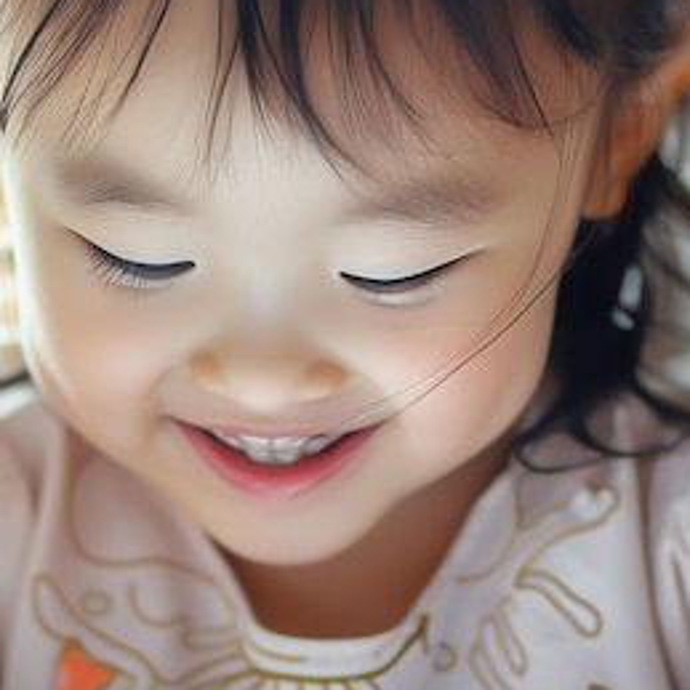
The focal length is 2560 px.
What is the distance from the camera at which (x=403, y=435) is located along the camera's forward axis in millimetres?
756

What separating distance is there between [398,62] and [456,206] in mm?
44

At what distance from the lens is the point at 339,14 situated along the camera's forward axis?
26.8 inches

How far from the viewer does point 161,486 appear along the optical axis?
2.67 feet

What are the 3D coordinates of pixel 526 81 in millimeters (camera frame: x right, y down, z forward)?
(50, -73, 715)

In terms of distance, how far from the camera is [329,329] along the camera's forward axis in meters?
0.71

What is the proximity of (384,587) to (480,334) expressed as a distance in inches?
6.0

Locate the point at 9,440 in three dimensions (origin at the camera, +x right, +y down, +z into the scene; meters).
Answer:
(-0.11, 0.03, 0.87)

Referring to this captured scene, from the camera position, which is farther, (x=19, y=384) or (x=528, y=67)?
(x=19, y=384)

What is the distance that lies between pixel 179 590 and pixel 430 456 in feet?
0.43

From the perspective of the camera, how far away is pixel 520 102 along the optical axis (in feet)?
2.34

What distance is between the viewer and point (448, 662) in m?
0.84

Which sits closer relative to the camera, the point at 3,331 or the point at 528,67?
the point at 528,67

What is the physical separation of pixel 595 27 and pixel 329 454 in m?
0.15

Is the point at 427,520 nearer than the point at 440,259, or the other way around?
the point at 440,259

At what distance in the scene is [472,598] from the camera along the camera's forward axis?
84 cm

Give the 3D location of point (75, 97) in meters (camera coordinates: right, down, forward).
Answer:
(-0.07, -0.07, 0.71)

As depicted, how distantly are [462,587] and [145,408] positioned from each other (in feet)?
0.48

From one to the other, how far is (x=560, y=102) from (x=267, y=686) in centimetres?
23

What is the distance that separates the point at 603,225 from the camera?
836mm

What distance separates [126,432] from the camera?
0.76 meters
